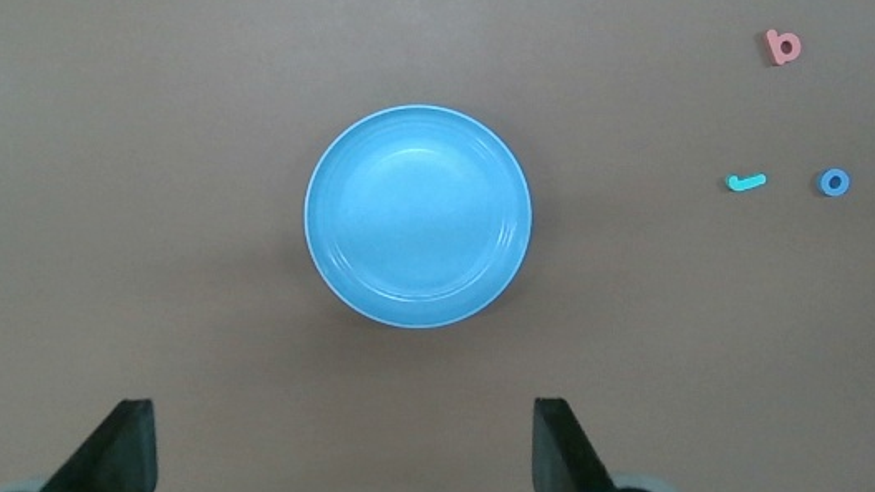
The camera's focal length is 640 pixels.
(1) Relative to the TCP, is the blue plate located at (416, 204) off to the right? Yes or no?
Solution: Yes
(2) tcp to the blue plate located at (416, 204) along the approach axis, how far
Give it in cm.
Solution: 41.1 cm
